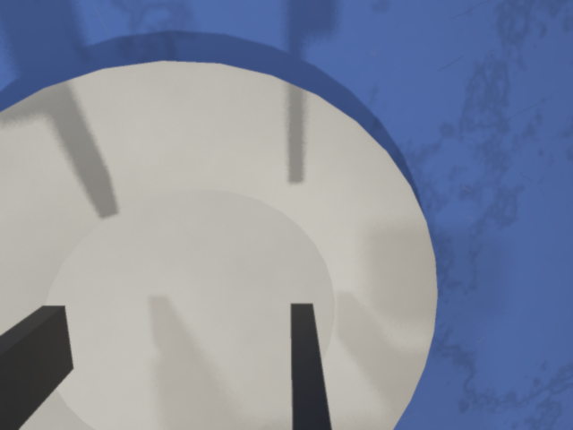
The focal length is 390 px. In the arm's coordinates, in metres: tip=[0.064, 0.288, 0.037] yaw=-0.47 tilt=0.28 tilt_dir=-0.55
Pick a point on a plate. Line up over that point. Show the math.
Plate: pixel (210, 250)
Spot straight below the gripper: (179, 264)
Error right in the image ≈ 0.013 m
Error up in the image ≈ 0.005 m
Image right, in the arm's axes = (cos(yaw), sin(yaw)) = (cos(-0.47), sin(-0.47)) = (0.892, -0.453)
Image up, in the arm's axes = (-sin(yaw), cos(yaw)) = (0.453, 0.892)
Move = error right * image right + error up * image up = 0.013 * (0.892, -0.453) + 0.005 * (0.453, 0.892) = (0.014, -0.001) m
Target = tip + move = (0.064, 0.288) + (0.014, -0.001) = (0.078, 0.287) m
Length of the move = sqrt(0.014^2 + (-0.001)^2) = 0.014 m
Lined up already (within 0.02 m)? 0.014 < 0.02, so yes
